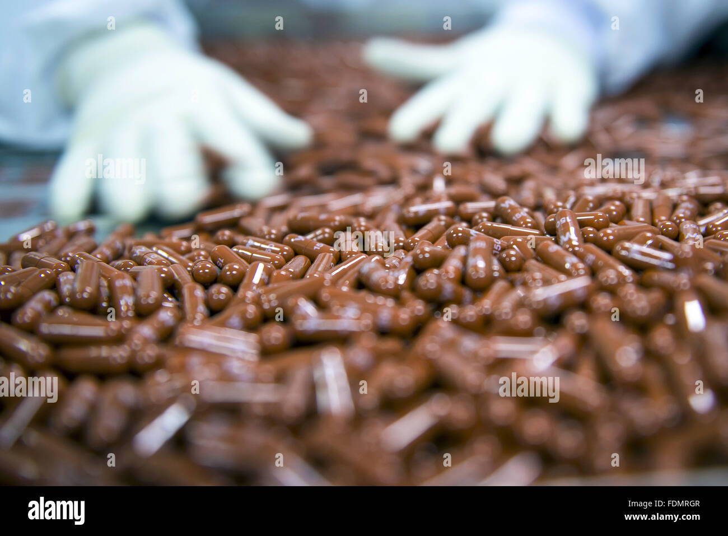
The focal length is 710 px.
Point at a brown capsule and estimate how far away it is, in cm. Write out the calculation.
Pixel: (78, 327)
Endpoints: (38, 325), (122, 331)
Apparent span = sqrt((122 - 38)**2 + (331 - 325)**2) = 84 px
Physical span ~ 2.0 cm
Distance = focal length * physical span / apparent span = 710 * 2.0 / 84 = 16.9 cm
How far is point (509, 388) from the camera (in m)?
0.150
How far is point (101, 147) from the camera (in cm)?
25.0
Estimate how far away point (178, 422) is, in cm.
14.9
